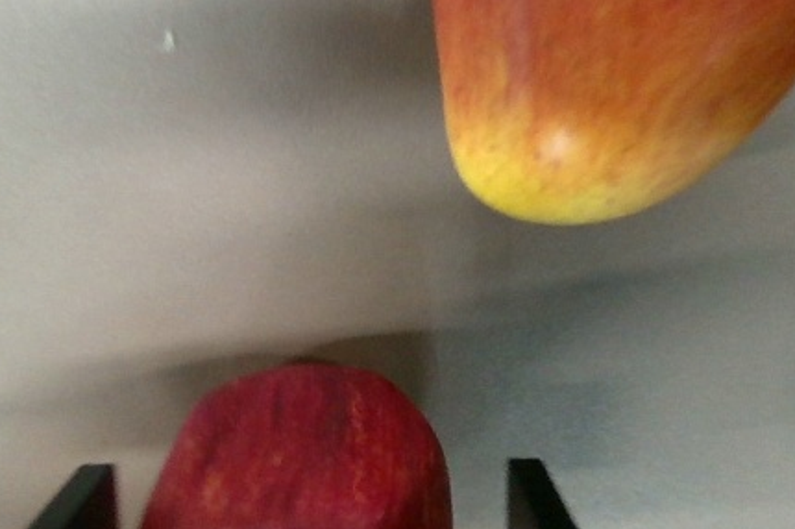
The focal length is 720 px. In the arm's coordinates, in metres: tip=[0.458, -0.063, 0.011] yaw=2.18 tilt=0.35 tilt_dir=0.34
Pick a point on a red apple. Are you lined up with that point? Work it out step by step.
Red apple: pixel (293, 509)
Going straight down, the gripper lands at: (315, 482)
Gap right in the picture ≈ 0.001 m
Gap up in the picture ≈ 0.025 m (measured parallel to the ground, though from here the point appears below the landing spot)
Picture right, in the arm's axes = (cos(yaw), sin(yaw)) = (cos(2.18), sin(2.18)) = (-0.572, 0.820)
Picture up, in the arm's axes = (-sin(yaw), cos(yaw)) = (-0.820, -0.572)
Move = gap right × picture right + gap up × picture up = 0.001 × (-0.572, 0.820) + 0.025 × (-0.820, -0.572) = (-0.021, -0.013) m
Target = tip + move = (0.458, -0.063) + (-0.021, -0.013) = (0.437, -0.076) m
Distance to move = √((-0.021)² + (-0.013)²) = 0.025 m
Lined up (within 0.02 m)? 0.025 ≥ 0.02, so no
